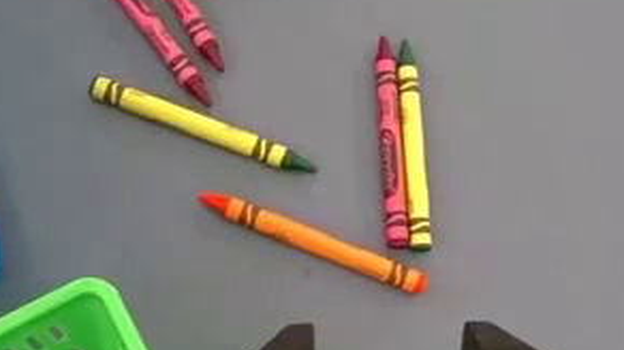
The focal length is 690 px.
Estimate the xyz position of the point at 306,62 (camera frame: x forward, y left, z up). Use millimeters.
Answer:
(295, 2, 46)

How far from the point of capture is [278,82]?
290mm

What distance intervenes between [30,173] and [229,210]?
7.5cm

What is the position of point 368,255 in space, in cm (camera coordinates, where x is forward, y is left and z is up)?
(26.0, -2.2, -3.0)

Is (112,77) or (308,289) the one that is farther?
(112,77)

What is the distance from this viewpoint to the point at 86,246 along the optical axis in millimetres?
254

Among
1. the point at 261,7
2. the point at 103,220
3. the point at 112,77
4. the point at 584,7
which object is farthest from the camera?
the point at 584,7

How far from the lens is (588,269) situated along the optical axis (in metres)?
0.278

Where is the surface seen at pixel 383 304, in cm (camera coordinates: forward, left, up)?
(26.1, -2.7, -5.0)

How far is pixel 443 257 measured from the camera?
272mm

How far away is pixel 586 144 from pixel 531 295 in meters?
0.074

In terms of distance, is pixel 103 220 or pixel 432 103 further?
pixel 432 103

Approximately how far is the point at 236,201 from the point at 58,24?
0.103 metres

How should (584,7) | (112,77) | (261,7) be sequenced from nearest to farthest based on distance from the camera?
(112,77) → (261,7) → (584,7)

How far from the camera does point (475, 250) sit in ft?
0.901

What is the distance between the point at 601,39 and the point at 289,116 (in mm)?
150

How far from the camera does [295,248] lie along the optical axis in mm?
265

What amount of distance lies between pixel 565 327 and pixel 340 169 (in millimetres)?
109

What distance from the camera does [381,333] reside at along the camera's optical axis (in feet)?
0.843

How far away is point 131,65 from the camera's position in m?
0.283

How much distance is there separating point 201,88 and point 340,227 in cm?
7.7

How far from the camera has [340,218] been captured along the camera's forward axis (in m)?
0.272

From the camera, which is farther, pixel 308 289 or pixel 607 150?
pixel 607 150
